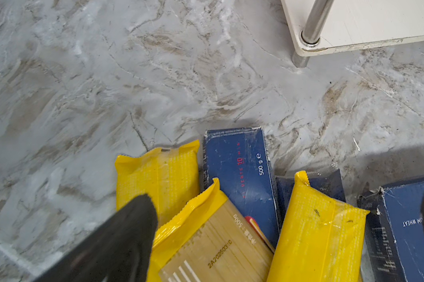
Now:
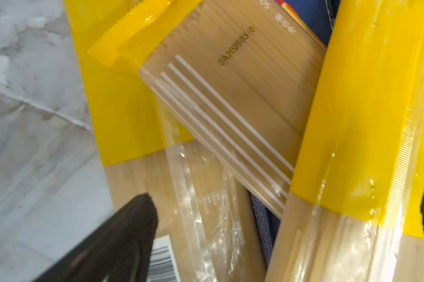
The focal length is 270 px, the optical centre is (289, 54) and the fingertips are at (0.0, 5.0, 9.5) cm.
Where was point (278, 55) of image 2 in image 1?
[244, 260]
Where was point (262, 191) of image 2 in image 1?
out of view
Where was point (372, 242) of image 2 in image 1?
out of view
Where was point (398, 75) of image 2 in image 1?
[312, 277]
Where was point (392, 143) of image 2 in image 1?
out of view
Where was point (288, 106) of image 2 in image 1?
out of view
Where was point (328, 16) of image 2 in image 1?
[277, 228]
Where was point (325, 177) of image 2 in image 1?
out of view
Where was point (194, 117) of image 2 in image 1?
out of view
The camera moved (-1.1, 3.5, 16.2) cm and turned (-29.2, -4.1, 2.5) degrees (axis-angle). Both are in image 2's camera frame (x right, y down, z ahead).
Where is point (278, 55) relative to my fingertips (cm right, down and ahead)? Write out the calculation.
In image 1: (244, 260)
Lens distortion: small, but non-square pixels can throw off triangulation
Depth ≈ 15.3 cm
Right of the camera = (x − centre x) × depth ÷ focal length = (278 − 289) × 15.3 ÷ 270 = -0.6 cm
Down from the camera = (y − centre y) × depth ÷ focal length = (55 − 54) × 15.3 ÷ 270 = 0.1 cm
From the fingertips = (right, down, depth) − fingertips = (-0.6, 0.1, 15.3) − (0.0, 5.0, 9.5) = (-0.6, -4.9, 5.8) cm
Would closing now pinch that exact spot? no
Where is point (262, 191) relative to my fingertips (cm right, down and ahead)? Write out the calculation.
In image 1: out of view, so can't triangulate
Depth ≈ 14.4 cm
Right of the camera ≈ -1.5 cm
Down from the camera ≈ 6.8 cm
From the fingertips = (right, down, depth) − fingertips = (-1.5, 6.8, 14.4) − (0.0, 5.0, 9.5) = (-1.5, 1.8, 4.9) cm
Would closing now pinch that exact spot? no
